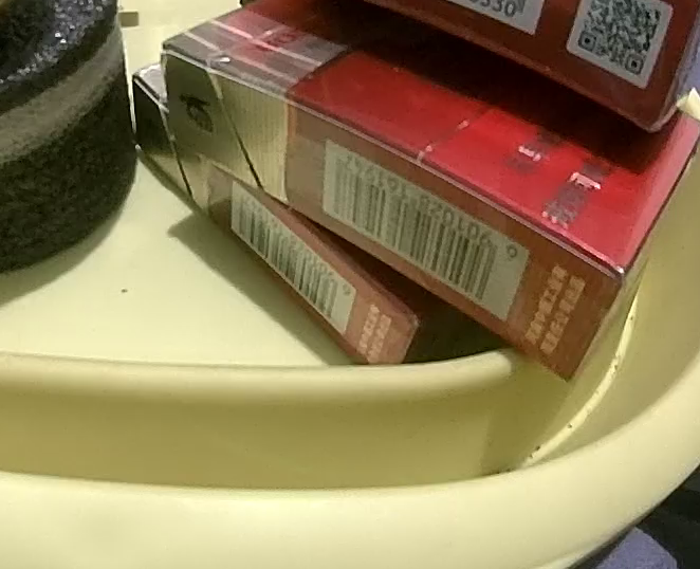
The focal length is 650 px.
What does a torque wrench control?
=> How tightly a fastener is turned
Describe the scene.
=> Several small red and gold boxes with barcodes are stacked loosely in a pale yellow plastic container. A dark, rough-textured round object with a lighter band sits to their left. A bit of purplish fabric shows below the container's rim at the lower right.
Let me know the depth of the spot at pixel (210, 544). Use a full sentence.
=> The camera is separated from the spot at pixel (210, 544) by 5.0 cm.
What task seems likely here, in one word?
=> Sorting
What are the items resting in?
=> A pale yellow plastic basin
